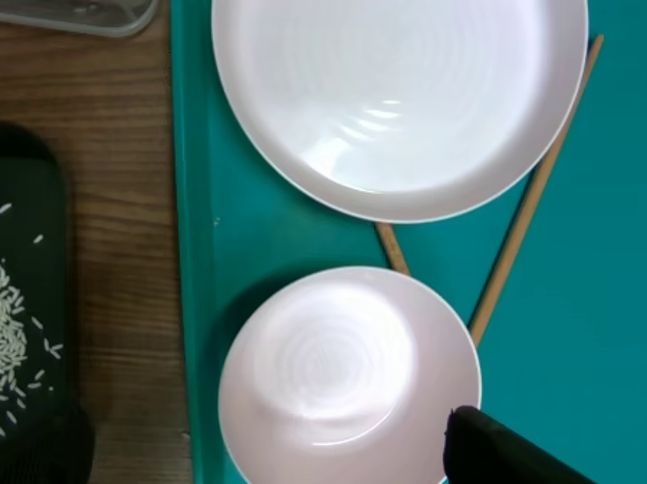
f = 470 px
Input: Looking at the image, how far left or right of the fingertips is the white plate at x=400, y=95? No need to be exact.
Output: 3 inches to the right
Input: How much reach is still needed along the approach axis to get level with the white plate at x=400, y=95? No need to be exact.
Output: 7 inches
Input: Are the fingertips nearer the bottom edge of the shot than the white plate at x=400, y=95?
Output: yes
